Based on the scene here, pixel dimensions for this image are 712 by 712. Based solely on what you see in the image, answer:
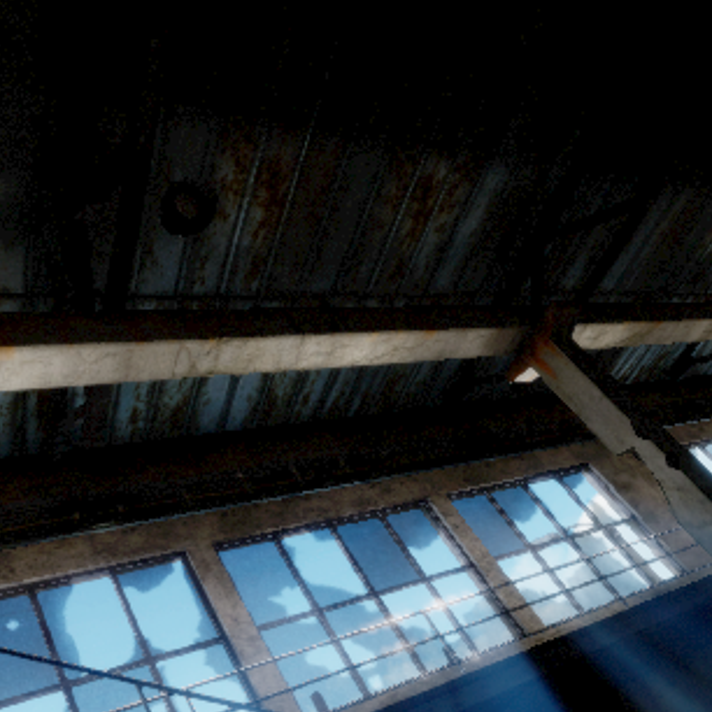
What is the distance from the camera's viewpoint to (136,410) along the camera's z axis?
9.75 metres

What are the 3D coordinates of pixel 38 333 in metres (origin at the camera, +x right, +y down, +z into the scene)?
(-2.71, -0.15, 6.39)

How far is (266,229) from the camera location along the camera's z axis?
915 cm

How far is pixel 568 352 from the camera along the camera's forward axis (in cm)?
988

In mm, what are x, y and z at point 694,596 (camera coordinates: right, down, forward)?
(3682, 2637, 7892)

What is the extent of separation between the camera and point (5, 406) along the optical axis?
8616 millimetres

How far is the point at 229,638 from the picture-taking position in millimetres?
8128

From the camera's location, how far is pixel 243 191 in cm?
868

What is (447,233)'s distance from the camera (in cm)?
1088

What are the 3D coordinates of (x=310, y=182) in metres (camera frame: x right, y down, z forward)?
(-0.54, -1.90, 9.10)

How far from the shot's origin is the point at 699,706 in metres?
9.89

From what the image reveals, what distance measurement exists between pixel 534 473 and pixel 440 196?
5.24 meters

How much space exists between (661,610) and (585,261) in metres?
6.98

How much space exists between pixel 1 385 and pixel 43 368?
37 cm

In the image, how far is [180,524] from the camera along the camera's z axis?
30.1 feet
